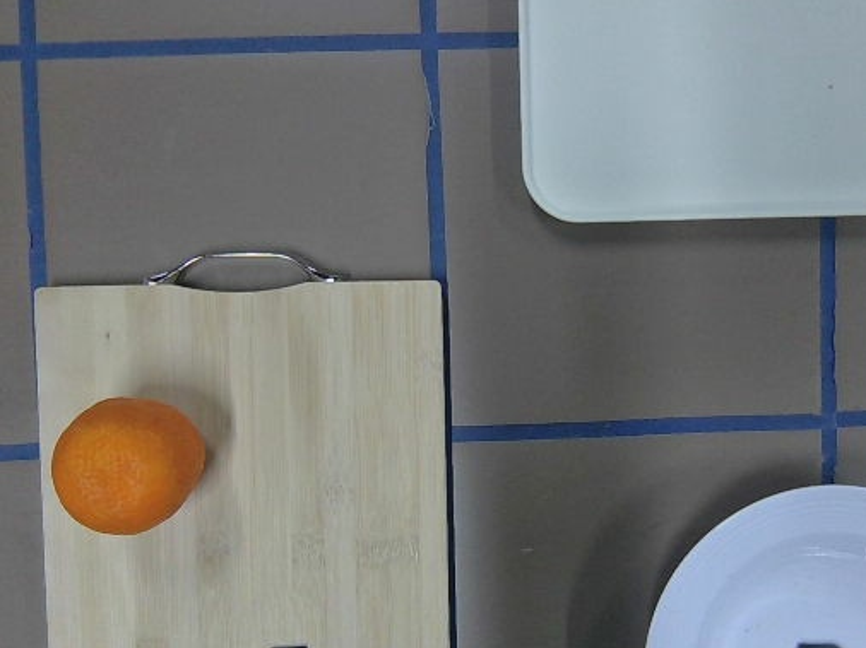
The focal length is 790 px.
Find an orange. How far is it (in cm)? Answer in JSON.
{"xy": [129, 464], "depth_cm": 41.1}
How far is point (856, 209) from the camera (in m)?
0.489
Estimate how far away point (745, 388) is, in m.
0.497
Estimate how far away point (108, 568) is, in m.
0.482
